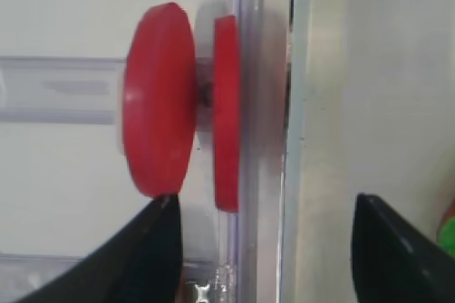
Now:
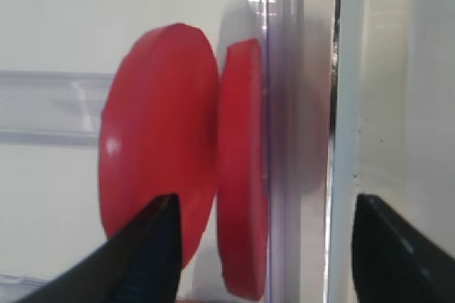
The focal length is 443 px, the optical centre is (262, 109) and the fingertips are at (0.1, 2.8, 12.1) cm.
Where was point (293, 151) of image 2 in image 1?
[254, 120]
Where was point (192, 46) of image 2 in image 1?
[181, 25]
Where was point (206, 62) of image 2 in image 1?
[188, 42]
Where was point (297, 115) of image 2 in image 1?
[258, 89]
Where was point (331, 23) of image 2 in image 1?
[285, 14]
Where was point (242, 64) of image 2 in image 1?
[228, 35]
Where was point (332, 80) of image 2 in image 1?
[288, 59]
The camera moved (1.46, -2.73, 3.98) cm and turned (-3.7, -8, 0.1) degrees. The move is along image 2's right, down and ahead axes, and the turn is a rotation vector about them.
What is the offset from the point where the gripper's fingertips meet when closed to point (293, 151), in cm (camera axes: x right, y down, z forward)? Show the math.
In image 1: (254, 120)
Lens distortion: small
Corrected for the turn = (254, 120) rotated by (3.7, 8, -0.1) degrees = (316, 91)
Shift in y = 91 - 151 = -60 px
Pixels from centre = 91 - 109 = -18 px
Depth = (focal length * move down - pixels from centre * move ahead) / shift = (443 * (-2.73) - (-18) * 3.98) / (-60) = (-1209.39 - (-71.64)) / (-60) = -1137.75 / (-60) = 19.0 cm
Right of the camera = (x - centre x) * depth / focal length = (293 - 262) * 19.0 / 443 = 1.3 cm
Down from the camera = (y - centre y) * depth / focal length = (151 - 109) * 19.0 / 443 = 1.8 cm
From the fingertips = (right, down, depth) - fingertips = (1.3, 1.8, 19.0) - (0.1, 2.8, 12.1) = (1.2, -1.0, 6.9) cm
Would closing now pinch that exact spot? no
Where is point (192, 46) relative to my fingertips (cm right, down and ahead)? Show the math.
In image 1: (181, 25)
Lens distortion: small
Corrected for the turn = (181, 25) rotated by (3.7, 8, -0.1) degrees = (243, -3)
Shift in x = 243 - 192 = 51 px
Pixels from centre = 243 - 262 = -19 px
Depth = (focal length * move right - pixels from centre * move ahead) / shift = (443 * 1.46 - (-19) * 3.98) / 51 = (646.78 - (-75.62)) / 51 = 722.4 / 51 = 14.2 cm
Right of the camera = (x - centre x) * depth / focal length = (192 - 262) * 14.2 / 443 = -2.2 cm
Down from the camera = (y - centre y) * depth / focal length = (46 - 109) * 14.2 / 443 = -2.0 cm
From the fingertips = (right, down, depth) - fingertips = (-2.2, -2.0, 14.2) - (0.1, 2.8, 12.1) = (-2.3, -4.8, 2.1) cm
Would closing now pinch that exact spot? no
